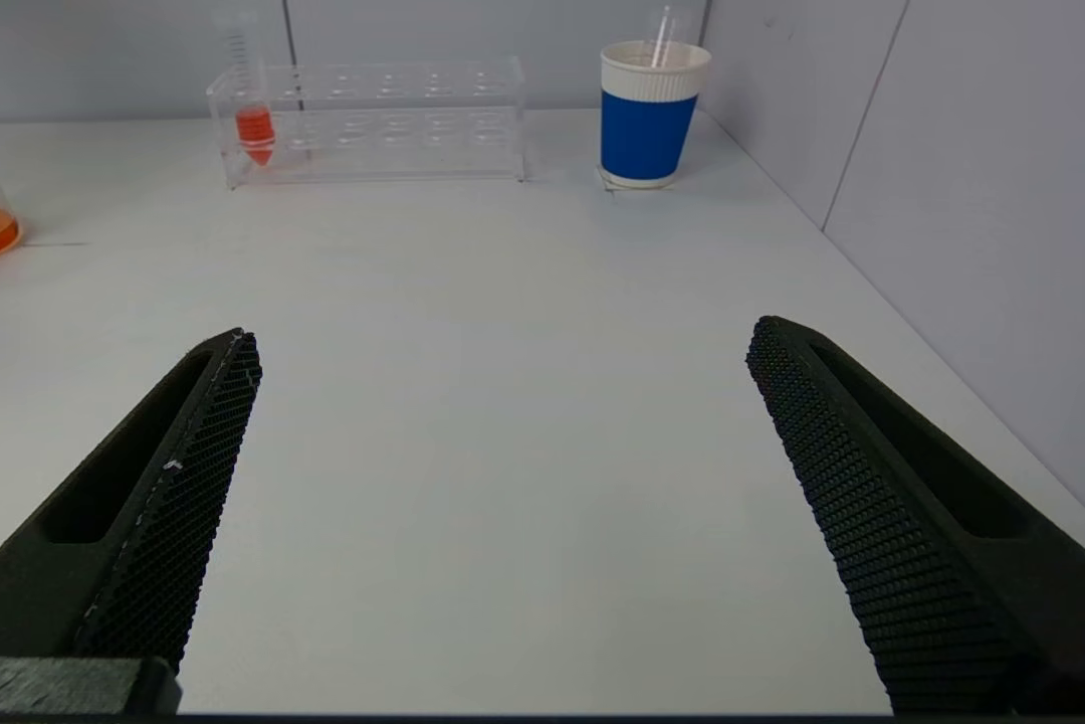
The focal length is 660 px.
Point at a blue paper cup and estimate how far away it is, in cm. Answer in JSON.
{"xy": [647, 94], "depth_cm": 45.0}
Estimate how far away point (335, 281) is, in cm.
40.9
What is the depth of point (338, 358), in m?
0.349
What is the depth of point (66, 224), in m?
0.481
